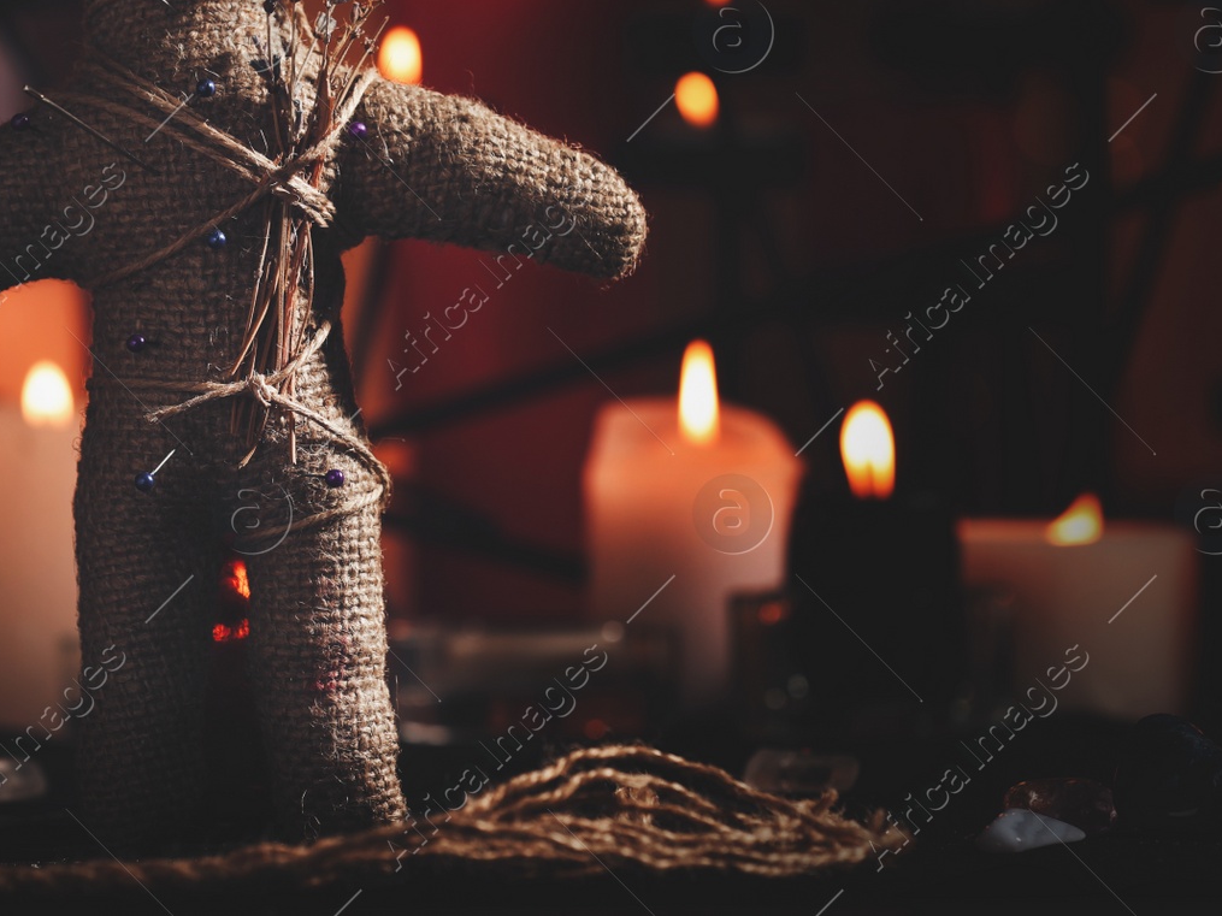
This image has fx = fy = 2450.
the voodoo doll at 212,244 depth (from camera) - 55.2 centimeters
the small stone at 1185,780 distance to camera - 56.5 centimeters
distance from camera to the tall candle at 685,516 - 71.3 centimeters
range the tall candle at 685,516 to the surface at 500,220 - 17.6 centimeters
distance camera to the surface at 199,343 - 55.6 centimeters
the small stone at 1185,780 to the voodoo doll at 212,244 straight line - 25.5 centimeters
